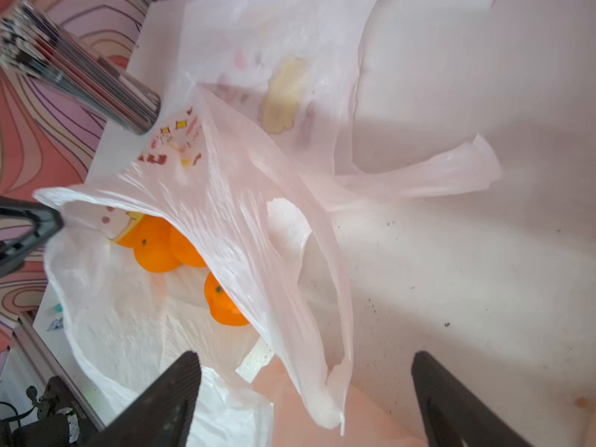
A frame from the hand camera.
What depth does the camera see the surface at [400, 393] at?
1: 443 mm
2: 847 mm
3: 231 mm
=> 3
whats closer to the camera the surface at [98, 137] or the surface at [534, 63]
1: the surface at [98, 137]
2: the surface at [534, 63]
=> 2
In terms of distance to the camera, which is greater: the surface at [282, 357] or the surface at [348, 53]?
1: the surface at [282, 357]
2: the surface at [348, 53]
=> 2
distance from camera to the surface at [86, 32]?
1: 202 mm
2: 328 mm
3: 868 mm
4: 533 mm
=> 4
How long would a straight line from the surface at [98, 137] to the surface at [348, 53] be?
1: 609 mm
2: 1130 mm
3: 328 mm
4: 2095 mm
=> 1
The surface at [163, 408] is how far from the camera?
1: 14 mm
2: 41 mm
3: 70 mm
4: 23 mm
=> 3
